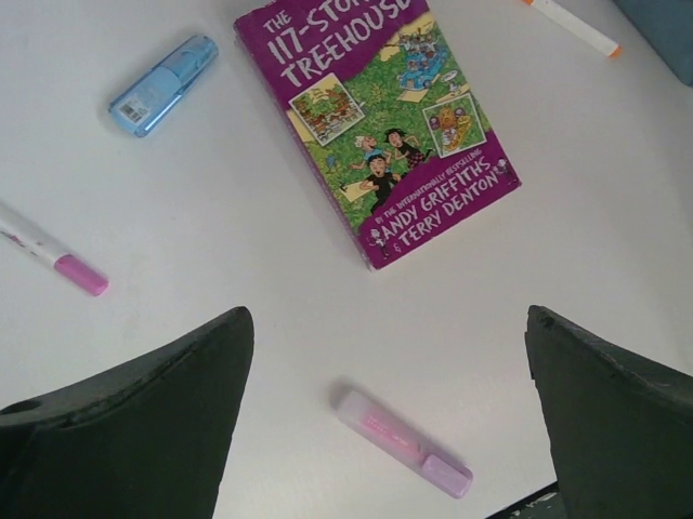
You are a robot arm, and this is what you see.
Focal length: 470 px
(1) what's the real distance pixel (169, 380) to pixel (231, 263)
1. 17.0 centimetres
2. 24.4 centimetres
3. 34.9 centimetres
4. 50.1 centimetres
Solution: 2. 24.4 centimetres
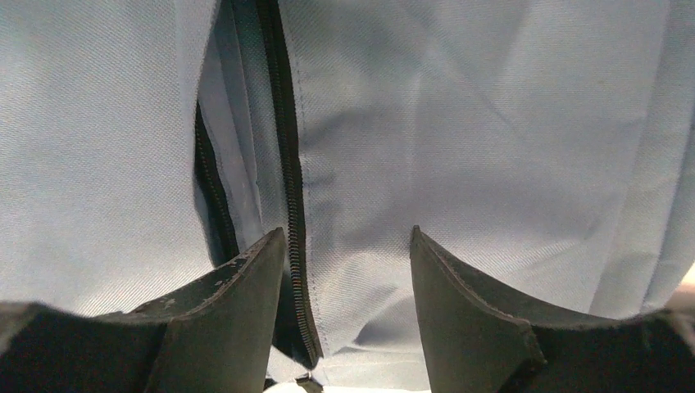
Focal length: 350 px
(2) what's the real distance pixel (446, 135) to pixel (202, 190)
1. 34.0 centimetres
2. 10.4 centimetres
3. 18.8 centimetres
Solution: 2. 10.4 centimetres
